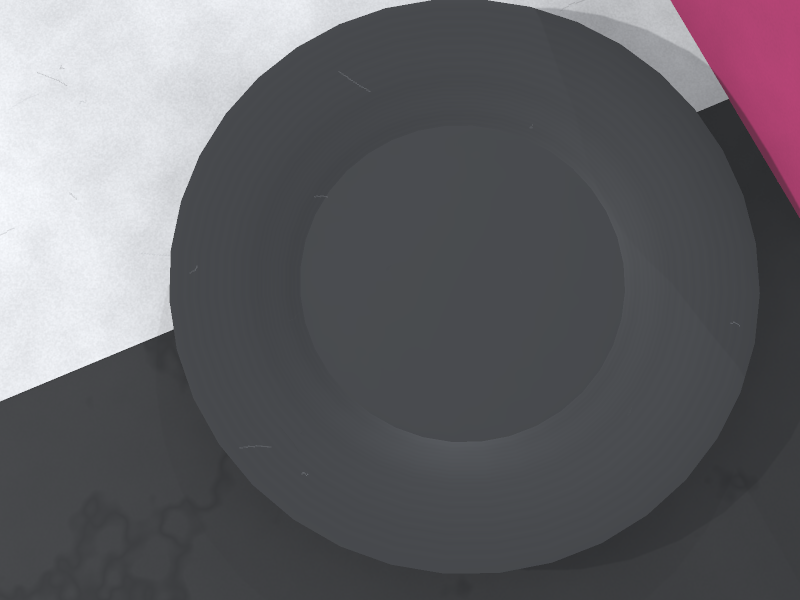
Query: Tell me the distance from the viewpoint to the plate located at 464,286. Answer in mm. Roughly is fine.
Result: 368 millimeters
Query: What depth does the camera see the surface at 31,514 at, in mm? Roughly is fine.
Result: 357 millimeters
Query: What's the depth to the surface at 571,216, in mm? Roughly is fine.
Result: 373 millimeters
Query: What's the distance from my viewpoint to the surface at 612,155, in mm? Roughly is fine.
Result: 372 millimeters
